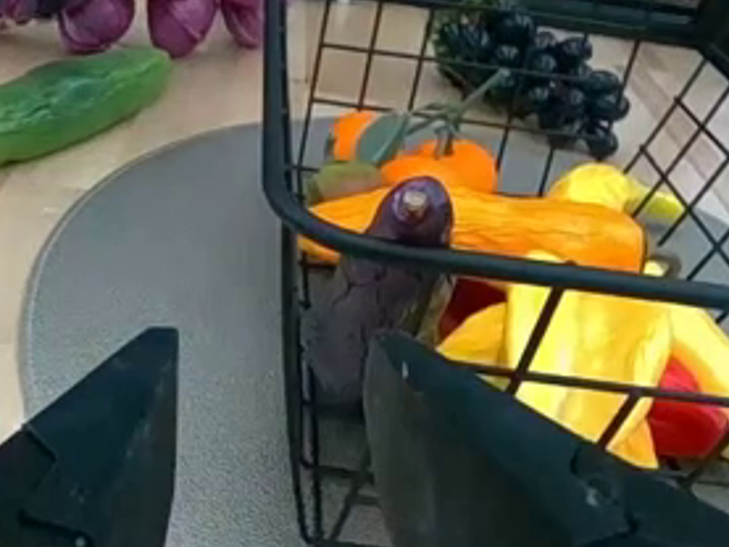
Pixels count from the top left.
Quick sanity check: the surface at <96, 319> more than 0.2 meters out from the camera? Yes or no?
Yes

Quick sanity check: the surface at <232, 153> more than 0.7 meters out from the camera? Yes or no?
No

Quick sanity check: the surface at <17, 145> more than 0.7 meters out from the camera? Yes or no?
No

